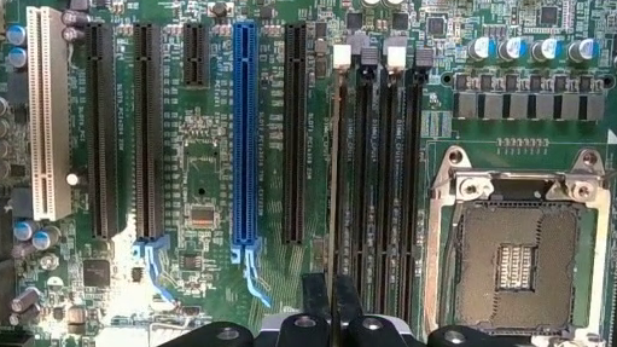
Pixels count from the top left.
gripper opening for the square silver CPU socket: 7.5 cm.
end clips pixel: [342, 53]
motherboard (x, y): [204, 165]
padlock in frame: No.
